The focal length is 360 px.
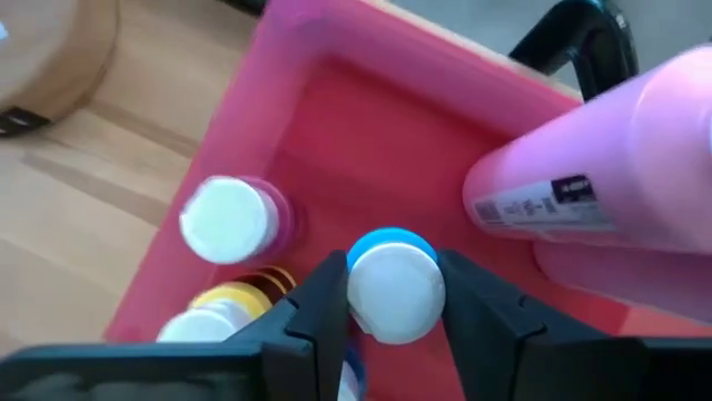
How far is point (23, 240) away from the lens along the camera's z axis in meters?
0.21

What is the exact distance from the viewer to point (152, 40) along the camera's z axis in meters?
0.22

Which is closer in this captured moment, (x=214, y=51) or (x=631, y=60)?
(x=631, y=60)

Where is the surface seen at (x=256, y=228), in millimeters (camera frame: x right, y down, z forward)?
(-33, 9, 113)

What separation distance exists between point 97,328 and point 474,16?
4.110ft

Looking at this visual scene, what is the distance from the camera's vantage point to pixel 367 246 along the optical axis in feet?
0.34

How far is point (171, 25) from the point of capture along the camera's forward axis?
220 mm

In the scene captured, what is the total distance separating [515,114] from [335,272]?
0.14 metres

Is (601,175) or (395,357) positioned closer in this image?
(601,175)

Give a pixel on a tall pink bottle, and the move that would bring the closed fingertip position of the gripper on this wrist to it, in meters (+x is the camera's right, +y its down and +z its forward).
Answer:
[623,167], offset (0.054, -0.027, -0.021)

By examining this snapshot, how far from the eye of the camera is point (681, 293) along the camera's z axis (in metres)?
0.11

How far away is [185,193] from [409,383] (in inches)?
6.38

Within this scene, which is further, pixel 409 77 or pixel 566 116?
pixel 409 77

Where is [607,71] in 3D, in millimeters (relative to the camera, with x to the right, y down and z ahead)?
(127, -66, 184)

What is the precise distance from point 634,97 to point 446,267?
0.06m

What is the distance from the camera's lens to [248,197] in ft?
0.37

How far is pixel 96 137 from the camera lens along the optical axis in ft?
0.70

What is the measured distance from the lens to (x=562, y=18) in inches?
8.09
